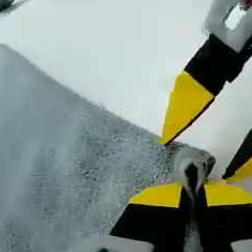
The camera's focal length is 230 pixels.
**Question:** How far does the camera sit from point [95, 108], in inches? Tell me briefly.
**Answer:** Somewhere near 8.6 inches.

**Question:** Which object lies further away from the lens, the white table at [112, 21] or the grey towel at [28, 161]? Answer in a sentence.
**Answer:** The more distant is the white table.

**Question:** the depth at point [89, 101], in inches? Tell me briefly.
**Answer:** Roughly 8.9 inches.

**Question:** Is point [127, 171] more distant from the camera than 5 inches? Write 1 for yes and 0 for no.
**Answer:** 1

**Question:** what is distance of point [194, 85] to the camera
(Unit: inches) Answer in a sentence.
**Answer:** The depth is 4.3 inches.

**Question:** depth from camera for point [21, 109]
(Unit: inches) Tell me briefly.
**Answer:** 9.5 inches from the camera.

**Question:** what is distance between the grey towel at [28, 161] and point [29, 188]
(Unit: inches) Tell me briefly.
**Answer:** Just about 1.0 inches.

